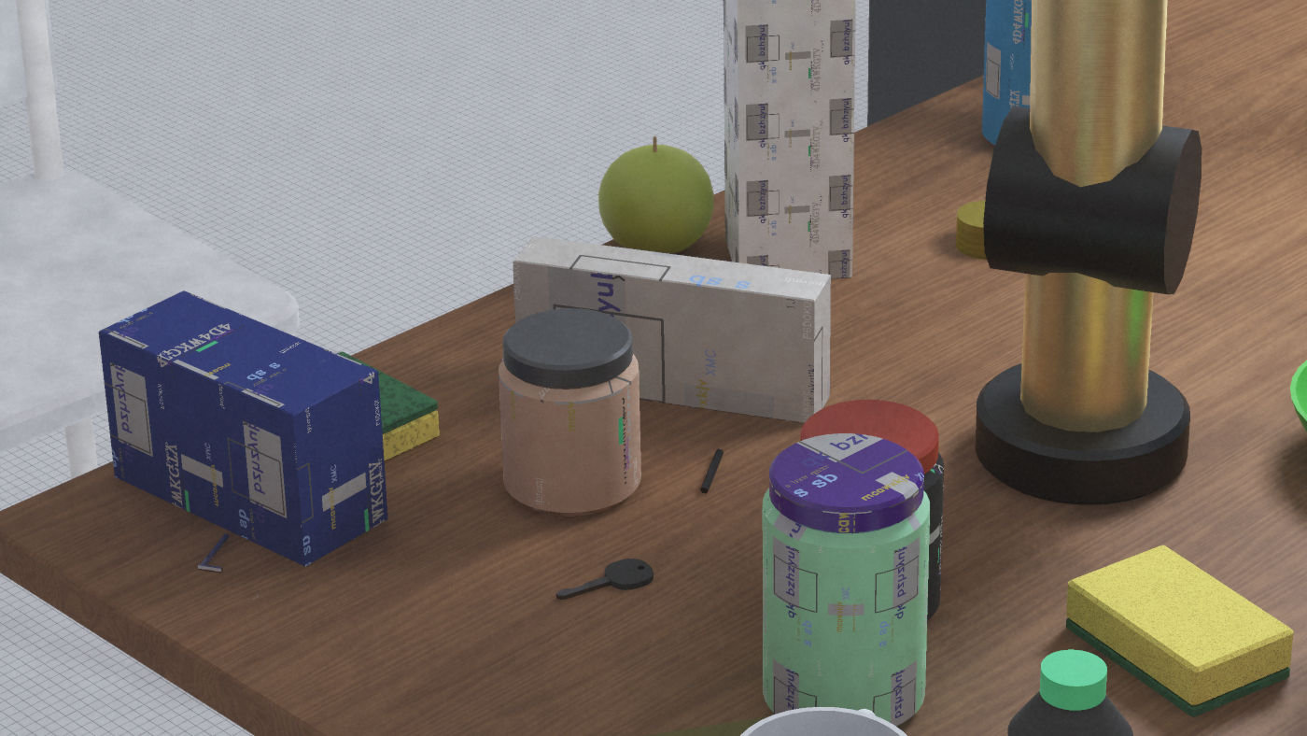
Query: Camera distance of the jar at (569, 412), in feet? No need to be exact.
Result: 6
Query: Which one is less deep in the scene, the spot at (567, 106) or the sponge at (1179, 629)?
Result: sponge at (1179, 629)
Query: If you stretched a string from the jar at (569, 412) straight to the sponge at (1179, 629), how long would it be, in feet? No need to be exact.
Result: 1
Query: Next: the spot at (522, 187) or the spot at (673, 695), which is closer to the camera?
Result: spot at (673, 695)
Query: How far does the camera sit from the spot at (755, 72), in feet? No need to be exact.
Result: 7
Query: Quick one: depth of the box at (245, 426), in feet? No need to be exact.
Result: 6
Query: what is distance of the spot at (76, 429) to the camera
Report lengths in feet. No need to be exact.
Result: 11
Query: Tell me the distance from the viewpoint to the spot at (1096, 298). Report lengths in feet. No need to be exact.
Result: 6
